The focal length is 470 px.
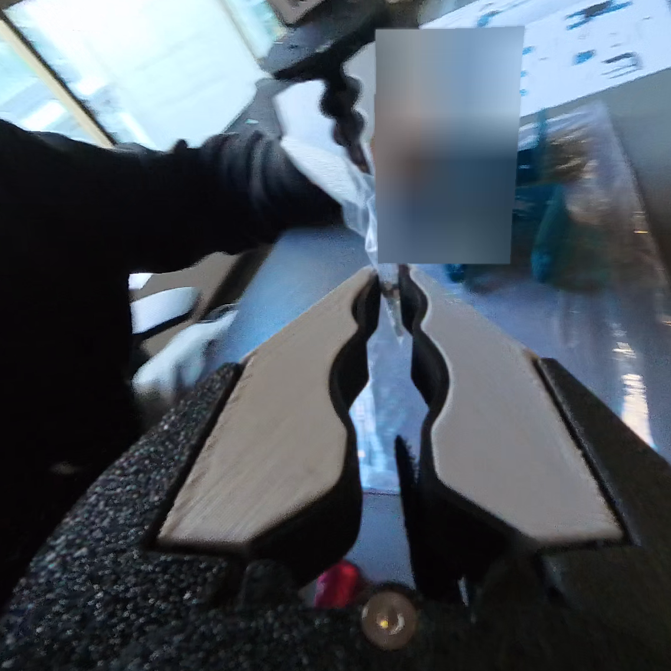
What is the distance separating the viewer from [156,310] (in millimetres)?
766

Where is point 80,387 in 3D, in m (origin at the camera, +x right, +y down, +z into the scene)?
(-0.216, 0.044, 0.450)

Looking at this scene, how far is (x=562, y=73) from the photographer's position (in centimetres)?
38.9

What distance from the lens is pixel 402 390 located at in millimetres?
249

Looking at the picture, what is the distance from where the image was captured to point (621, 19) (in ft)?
1.296

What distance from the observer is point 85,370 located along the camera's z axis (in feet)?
1.485

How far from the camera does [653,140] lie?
0.275 metres

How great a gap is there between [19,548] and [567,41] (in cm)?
63.4

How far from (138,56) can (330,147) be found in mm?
2517

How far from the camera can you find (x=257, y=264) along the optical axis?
2.147 m

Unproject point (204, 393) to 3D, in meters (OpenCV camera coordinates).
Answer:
(-0.023, 0.010, 0.092)

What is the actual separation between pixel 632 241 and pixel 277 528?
0.246 metres

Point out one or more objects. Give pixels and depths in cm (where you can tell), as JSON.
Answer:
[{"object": "clear bag", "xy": [364, 210]}, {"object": "dark sleeve", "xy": [75, 192], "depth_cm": 44.3}]

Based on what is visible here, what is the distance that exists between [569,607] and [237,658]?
1.49 inches

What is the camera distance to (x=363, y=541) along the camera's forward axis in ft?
0.676
